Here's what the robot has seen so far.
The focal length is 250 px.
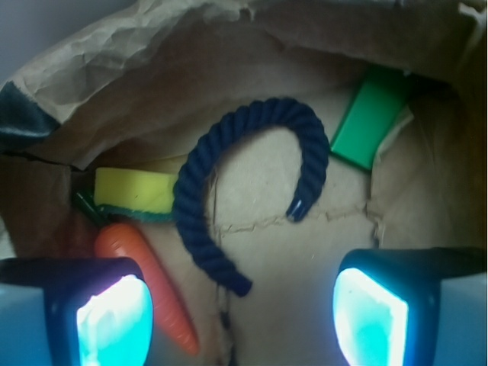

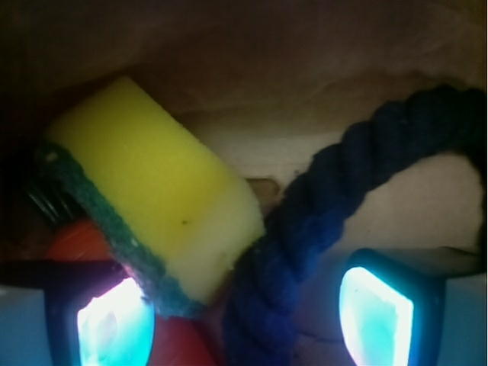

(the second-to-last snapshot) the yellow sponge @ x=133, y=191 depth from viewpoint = 14.6 centimetres.
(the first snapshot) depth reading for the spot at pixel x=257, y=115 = 16.1 centimetres.
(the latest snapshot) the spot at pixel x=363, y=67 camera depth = 7.2 centimetres.
